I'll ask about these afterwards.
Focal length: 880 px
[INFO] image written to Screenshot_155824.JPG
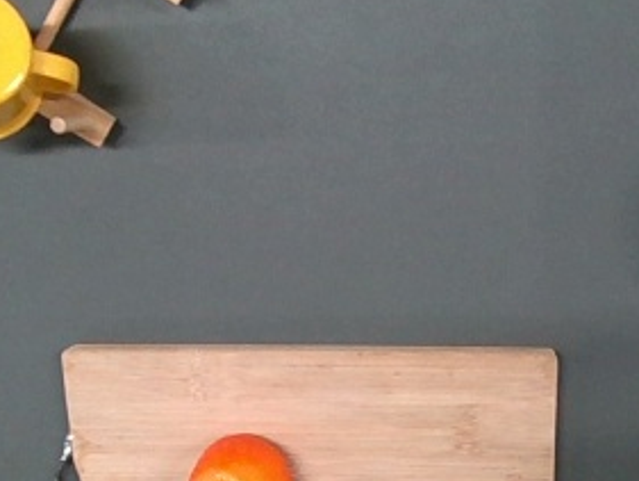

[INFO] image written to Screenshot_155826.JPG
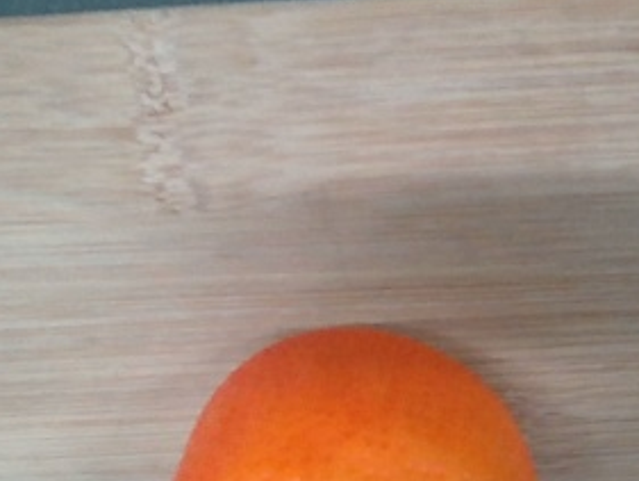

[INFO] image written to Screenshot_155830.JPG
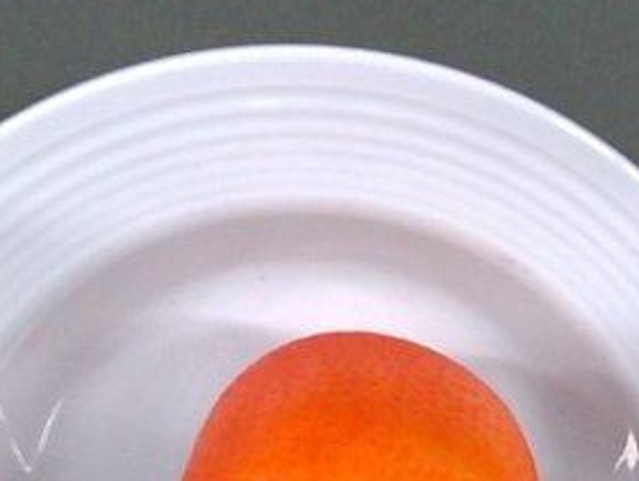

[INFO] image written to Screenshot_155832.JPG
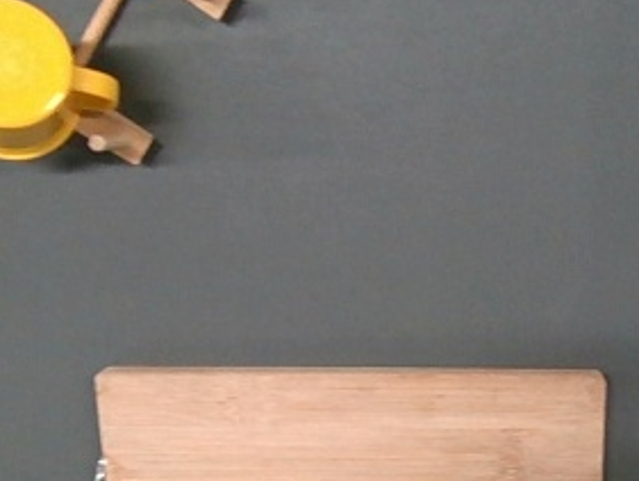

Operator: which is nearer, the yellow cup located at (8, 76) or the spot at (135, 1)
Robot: yellow cup located at (8, 76)
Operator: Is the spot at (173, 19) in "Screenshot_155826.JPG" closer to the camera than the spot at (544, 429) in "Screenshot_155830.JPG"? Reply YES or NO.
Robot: YES
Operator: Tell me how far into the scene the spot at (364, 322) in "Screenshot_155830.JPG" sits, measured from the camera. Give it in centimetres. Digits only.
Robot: 20.3
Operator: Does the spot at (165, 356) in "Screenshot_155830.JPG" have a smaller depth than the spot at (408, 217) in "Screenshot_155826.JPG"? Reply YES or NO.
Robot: NO
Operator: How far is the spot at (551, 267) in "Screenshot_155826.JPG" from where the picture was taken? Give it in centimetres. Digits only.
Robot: 16.1
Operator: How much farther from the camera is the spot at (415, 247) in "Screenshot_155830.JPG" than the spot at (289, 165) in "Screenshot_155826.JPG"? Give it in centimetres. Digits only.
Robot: 2.9
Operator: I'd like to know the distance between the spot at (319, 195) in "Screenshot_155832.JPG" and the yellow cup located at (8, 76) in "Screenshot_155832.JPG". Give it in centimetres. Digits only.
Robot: 18.8
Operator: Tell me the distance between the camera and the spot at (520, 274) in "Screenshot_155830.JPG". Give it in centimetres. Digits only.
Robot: 18.7
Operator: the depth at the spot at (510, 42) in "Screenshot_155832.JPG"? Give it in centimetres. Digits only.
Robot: 53.5
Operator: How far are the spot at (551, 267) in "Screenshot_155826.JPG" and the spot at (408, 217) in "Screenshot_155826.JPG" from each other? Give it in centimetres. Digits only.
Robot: 2.8
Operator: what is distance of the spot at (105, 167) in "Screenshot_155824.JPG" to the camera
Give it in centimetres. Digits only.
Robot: 60.1
